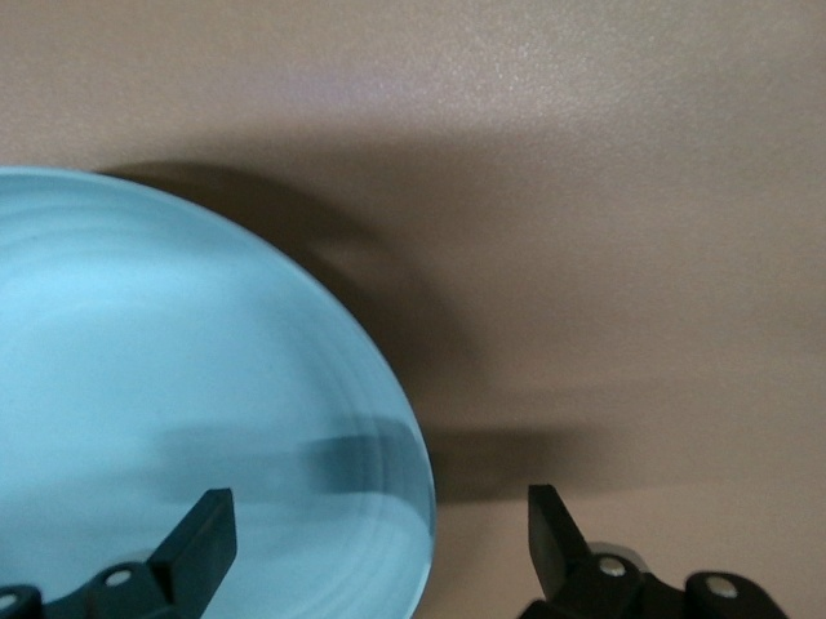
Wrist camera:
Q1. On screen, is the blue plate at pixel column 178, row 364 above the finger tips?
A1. yes

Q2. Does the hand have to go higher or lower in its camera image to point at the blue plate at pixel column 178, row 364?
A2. up

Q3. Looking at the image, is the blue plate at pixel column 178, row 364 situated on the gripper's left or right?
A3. left

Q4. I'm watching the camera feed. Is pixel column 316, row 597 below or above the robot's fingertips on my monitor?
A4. below

